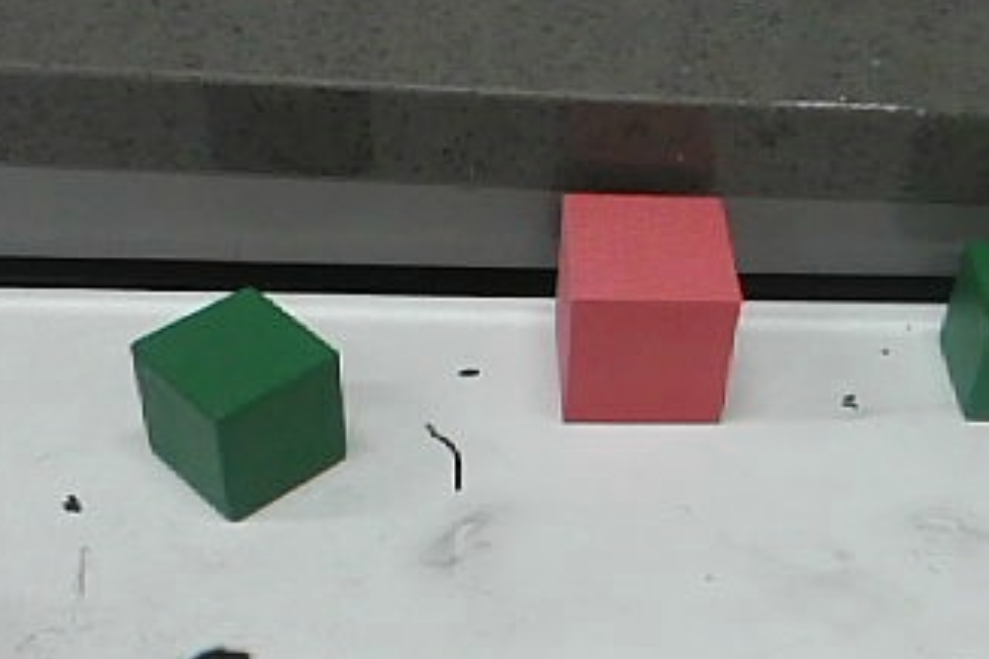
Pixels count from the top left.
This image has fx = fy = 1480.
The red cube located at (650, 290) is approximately 2.5 in in width.
